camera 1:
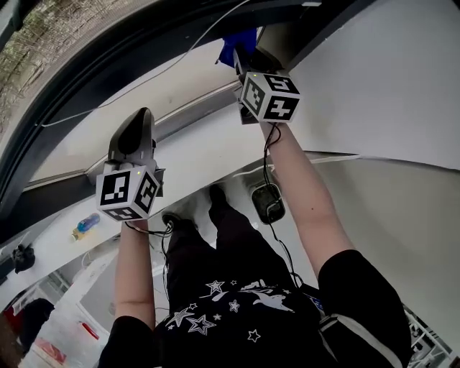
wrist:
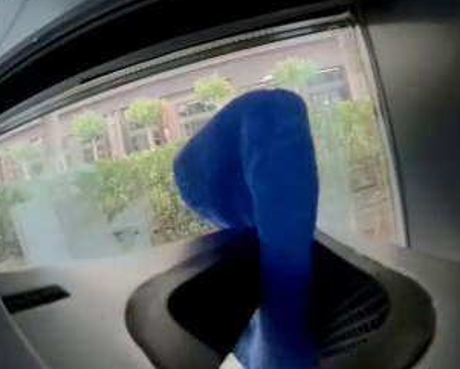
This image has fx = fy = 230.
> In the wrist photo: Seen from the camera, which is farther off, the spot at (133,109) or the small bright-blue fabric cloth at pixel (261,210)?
The spot at (133,109)
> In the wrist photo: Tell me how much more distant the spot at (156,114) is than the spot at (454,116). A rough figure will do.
5 inches
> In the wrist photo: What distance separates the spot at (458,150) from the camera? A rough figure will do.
3 inches
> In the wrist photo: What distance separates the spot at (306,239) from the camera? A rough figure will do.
4 inches
